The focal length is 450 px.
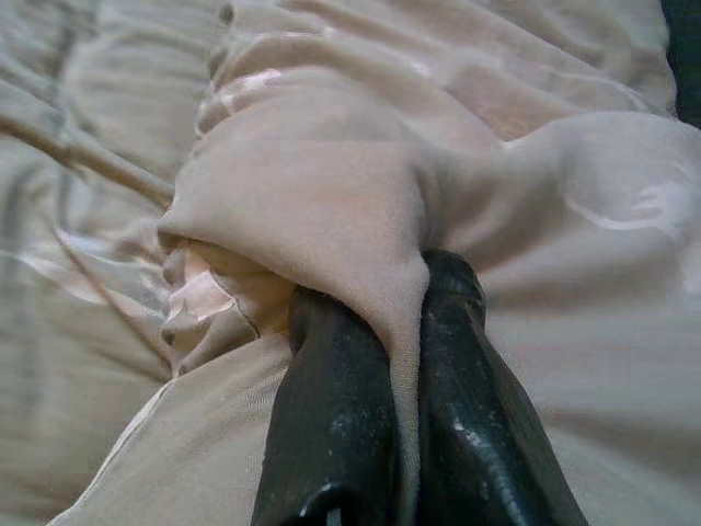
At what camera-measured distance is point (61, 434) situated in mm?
253

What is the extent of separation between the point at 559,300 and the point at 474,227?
2.7cm

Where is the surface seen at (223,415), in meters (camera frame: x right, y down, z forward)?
(-0.028, 0.033, 0.093)

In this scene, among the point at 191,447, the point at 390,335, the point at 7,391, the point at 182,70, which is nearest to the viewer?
the point at 390,335

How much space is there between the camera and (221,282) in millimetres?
121

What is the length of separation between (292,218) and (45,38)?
37.8 cm

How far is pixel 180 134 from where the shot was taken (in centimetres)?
33.5

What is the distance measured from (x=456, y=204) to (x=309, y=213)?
0.130 feet

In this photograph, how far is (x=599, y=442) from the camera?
0.085 metres

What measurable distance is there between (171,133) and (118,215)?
7.8 centimetres

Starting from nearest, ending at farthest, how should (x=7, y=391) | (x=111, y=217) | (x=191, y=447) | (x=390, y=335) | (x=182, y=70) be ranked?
(x=390, y=335) < (x=191, y=447) < (x=7, y=391) < (x=111, y=217) < (x=182, y=70)

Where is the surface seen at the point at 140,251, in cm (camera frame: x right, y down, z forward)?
(-14.2, -0.7, 29.2)

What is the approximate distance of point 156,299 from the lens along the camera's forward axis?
0.922 feet

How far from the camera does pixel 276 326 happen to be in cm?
10.7

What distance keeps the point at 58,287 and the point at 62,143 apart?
0.357 ft

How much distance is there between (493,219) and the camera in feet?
0.359

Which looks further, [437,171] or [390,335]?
[437,171]

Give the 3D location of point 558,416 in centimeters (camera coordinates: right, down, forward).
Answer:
(4.1, 3.1, 8.7)

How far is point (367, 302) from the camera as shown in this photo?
0.064 m

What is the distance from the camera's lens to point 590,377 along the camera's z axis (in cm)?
9.2

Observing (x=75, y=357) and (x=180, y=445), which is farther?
(x=75, y=357)

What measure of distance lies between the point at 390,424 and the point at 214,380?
0.202 ft

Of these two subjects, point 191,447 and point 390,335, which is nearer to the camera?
point 390,335
